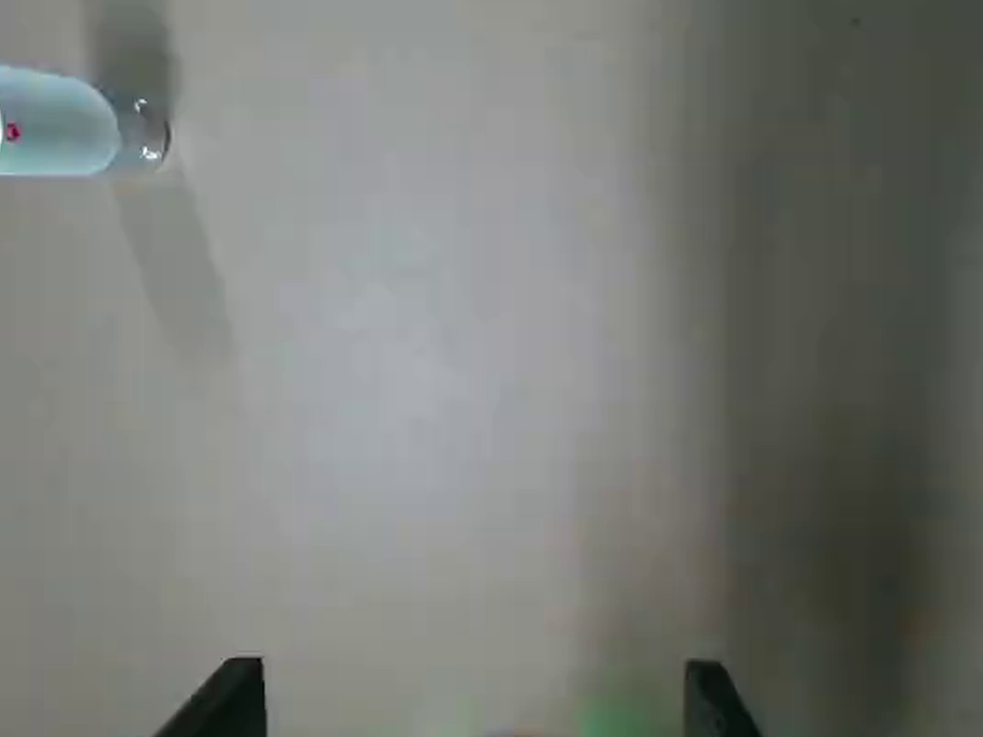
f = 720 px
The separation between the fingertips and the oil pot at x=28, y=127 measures 16.5 in.
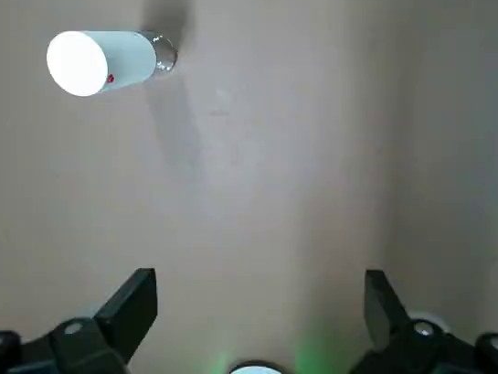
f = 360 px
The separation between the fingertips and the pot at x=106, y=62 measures 10.7 in.
